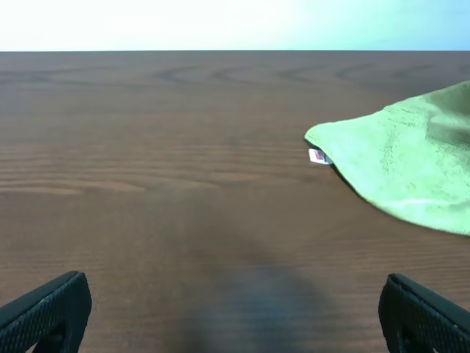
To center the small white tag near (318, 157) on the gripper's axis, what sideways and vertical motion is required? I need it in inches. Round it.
Right: 4 inches and down: 3 inches

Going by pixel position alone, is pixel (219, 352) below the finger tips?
Yes

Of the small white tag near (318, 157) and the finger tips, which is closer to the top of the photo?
The small white tag near (318, 157)

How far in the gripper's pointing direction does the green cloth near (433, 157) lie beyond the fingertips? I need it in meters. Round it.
0.25 meters

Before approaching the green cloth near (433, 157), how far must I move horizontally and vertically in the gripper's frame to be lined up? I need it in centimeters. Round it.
Right: 22 centimeters and down: 6 centimeters

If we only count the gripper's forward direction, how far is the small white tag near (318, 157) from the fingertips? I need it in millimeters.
271 millimeters

